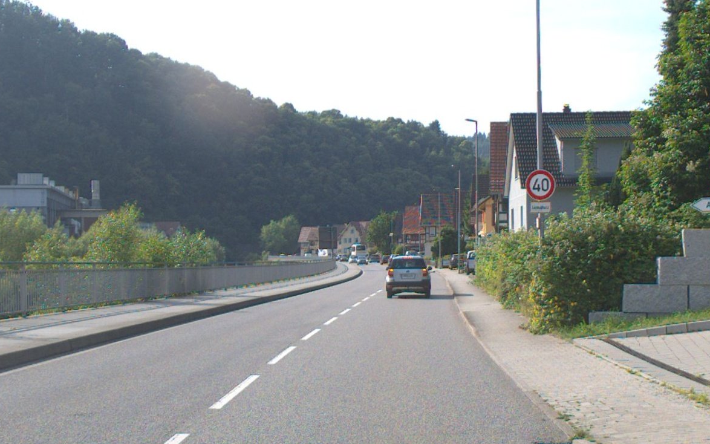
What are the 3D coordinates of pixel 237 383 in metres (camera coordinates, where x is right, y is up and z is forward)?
(-1.46, -1.92, 12.19)

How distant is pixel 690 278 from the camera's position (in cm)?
1803

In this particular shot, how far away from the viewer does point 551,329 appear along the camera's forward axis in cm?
1894

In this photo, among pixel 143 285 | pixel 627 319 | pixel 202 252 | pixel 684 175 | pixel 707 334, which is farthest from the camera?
pixel 202 252

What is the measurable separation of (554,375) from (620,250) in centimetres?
689

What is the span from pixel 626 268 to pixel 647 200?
126 inches

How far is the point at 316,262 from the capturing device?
7963cm

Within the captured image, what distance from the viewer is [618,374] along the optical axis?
40.5 feet

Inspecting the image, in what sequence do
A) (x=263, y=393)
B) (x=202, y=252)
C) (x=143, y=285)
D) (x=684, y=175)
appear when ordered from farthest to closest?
(x=202, y=252) → (x=143, y=285) → (x=684, y=175) → (x=263, y=393)

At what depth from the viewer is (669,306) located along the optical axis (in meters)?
18.1

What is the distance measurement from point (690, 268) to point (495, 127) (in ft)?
194

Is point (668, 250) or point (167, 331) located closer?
point (668, 250)

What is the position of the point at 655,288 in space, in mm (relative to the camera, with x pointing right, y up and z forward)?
(5655, -1199, 18141)

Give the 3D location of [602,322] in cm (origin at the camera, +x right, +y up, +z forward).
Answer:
(455, -177, 1780)

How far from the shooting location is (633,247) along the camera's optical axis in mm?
18914

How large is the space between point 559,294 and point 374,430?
428 inches

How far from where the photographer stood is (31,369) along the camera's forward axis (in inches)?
550

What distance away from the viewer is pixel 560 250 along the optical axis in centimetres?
1899

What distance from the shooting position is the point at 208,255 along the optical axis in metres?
38.2

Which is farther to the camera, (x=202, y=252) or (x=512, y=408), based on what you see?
(x=202, y=252)

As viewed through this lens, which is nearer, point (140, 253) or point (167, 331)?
point (167, 331)

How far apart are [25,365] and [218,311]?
13896mm

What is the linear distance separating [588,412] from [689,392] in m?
1.41
